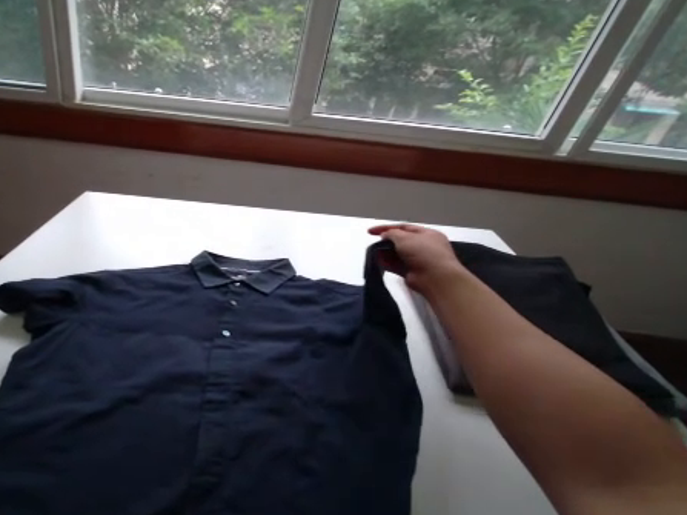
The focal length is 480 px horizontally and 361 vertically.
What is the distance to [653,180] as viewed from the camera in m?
1.676

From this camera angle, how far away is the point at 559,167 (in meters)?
1.627

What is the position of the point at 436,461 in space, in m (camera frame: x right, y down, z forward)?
(0.085, 0.261, 0.498)

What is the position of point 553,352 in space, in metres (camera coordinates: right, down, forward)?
(0.146, 0.091, 0.387)

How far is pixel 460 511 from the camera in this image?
0.460 metres

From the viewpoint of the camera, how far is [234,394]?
515 mm

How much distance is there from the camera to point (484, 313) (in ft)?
1.414

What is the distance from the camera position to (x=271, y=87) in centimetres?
746.2

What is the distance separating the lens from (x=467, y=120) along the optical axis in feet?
23.953

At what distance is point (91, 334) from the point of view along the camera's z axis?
552mm

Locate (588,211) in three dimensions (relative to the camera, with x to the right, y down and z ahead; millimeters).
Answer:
(783, -203, 1785)

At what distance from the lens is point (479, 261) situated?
0.825m
